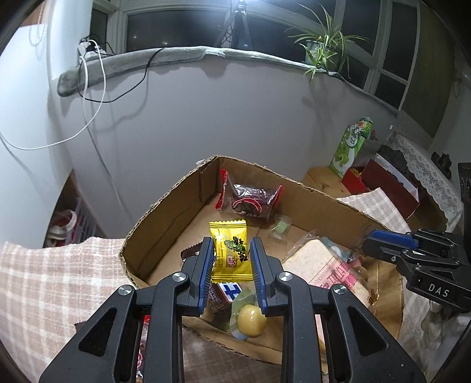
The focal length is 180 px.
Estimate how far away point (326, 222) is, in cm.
20.4
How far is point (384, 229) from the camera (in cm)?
16.3
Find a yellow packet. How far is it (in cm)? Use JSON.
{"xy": [231, 250], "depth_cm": 11.4}
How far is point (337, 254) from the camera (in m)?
0.183
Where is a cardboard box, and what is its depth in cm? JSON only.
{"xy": [165, 206], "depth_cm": 16.1}
